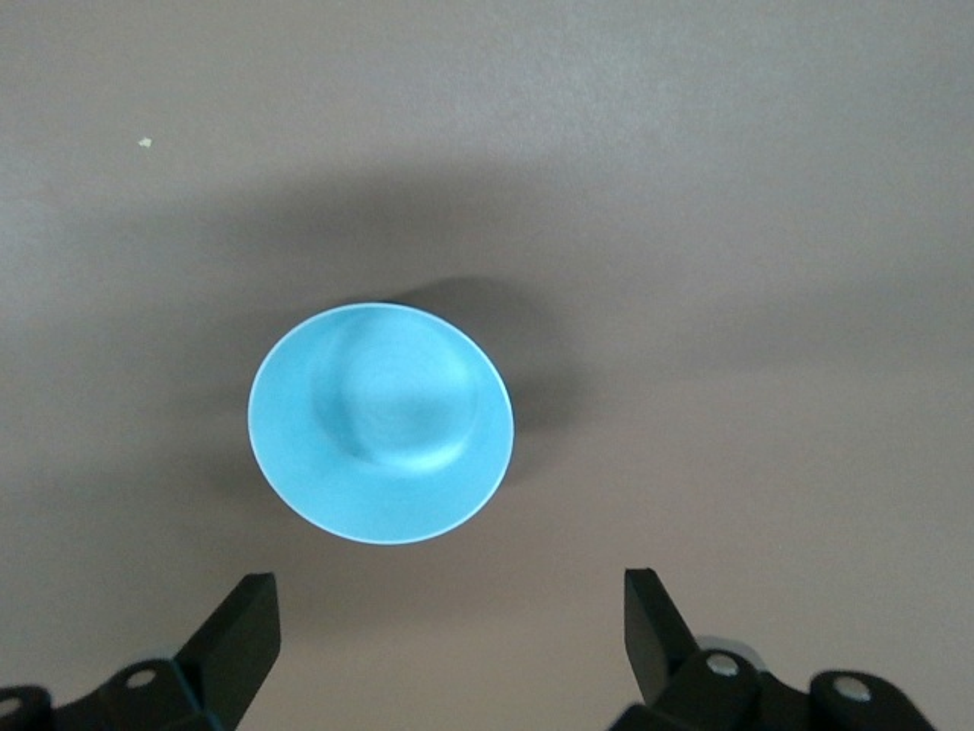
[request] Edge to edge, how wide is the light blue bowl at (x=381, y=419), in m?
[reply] 0.123
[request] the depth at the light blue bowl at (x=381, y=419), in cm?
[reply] 31.6
